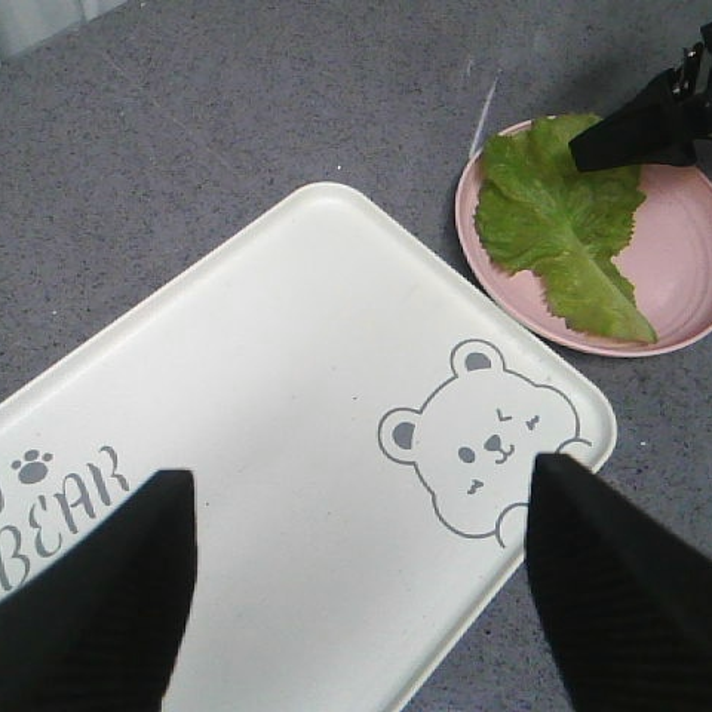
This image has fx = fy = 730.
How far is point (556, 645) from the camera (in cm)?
10.8
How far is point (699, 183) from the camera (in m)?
0.532
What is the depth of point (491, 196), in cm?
51.4
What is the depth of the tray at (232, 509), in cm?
40.3
